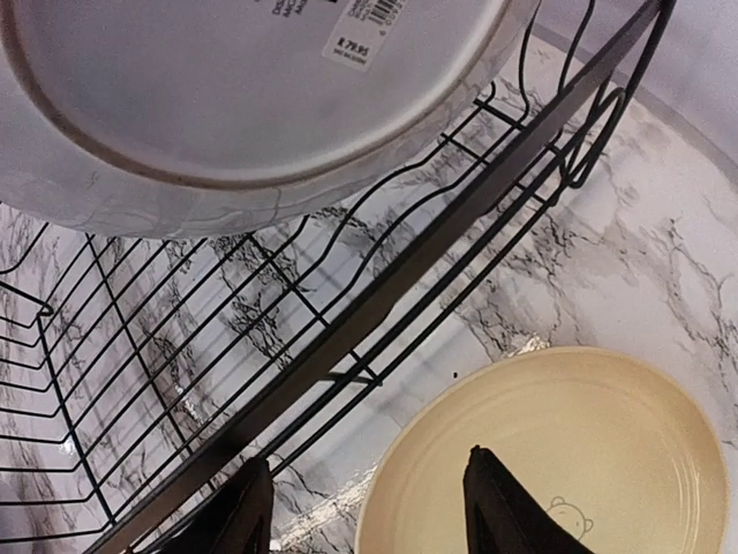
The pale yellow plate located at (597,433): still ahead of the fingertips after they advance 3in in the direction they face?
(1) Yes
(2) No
2
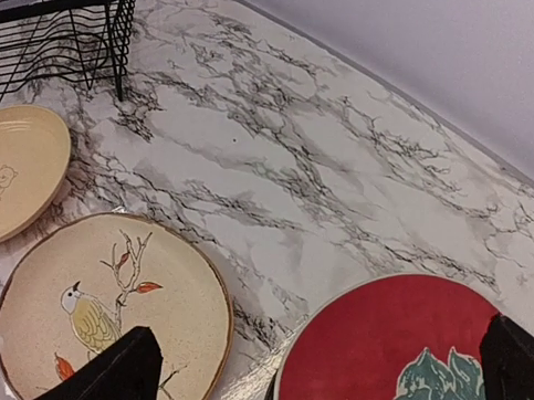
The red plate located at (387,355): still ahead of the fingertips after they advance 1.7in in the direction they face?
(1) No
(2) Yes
2
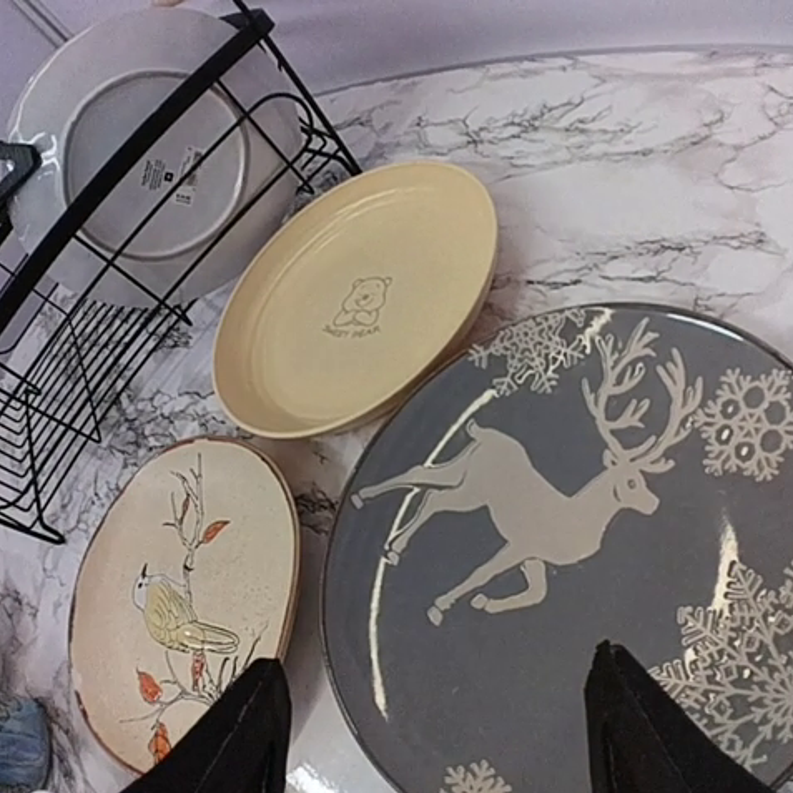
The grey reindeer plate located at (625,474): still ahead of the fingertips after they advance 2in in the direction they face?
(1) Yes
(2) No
1
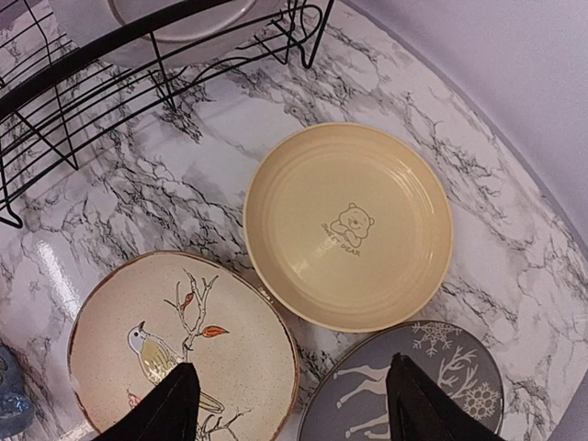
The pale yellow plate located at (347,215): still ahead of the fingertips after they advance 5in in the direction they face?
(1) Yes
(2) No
1
